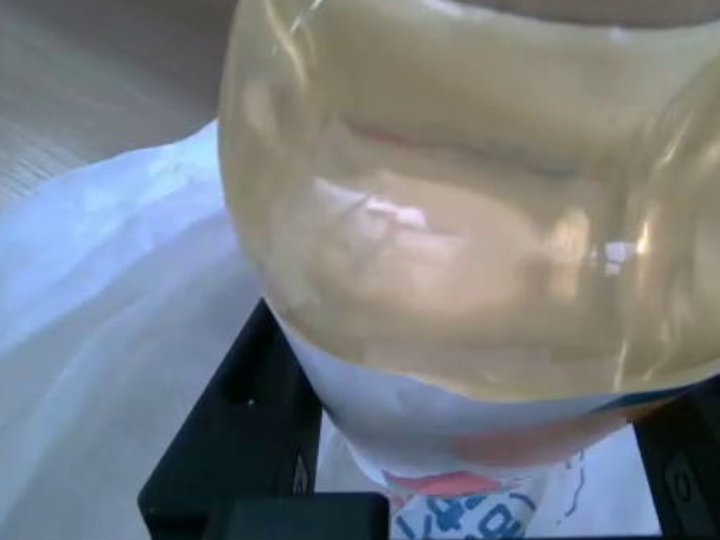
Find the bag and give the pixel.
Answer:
(63, 350)

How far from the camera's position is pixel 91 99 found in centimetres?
30.8

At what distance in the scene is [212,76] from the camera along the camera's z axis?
1.043ft

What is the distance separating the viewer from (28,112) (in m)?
0.30

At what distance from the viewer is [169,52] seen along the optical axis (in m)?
0.33

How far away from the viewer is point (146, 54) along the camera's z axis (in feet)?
1.06

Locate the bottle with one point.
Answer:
(550,204)

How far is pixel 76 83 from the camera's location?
31.3cm

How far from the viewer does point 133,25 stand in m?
0.33

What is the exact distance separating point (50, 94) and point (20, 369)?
0.512ft

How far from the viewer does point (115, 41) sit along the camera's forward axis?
32.8cm

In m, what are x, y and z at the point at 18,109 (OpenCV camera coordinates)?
(-0.183, -0.087, 0.304)

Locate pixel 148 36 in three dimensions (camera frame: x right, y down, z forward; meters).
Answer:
(-0.126, -0.141, 0.331)
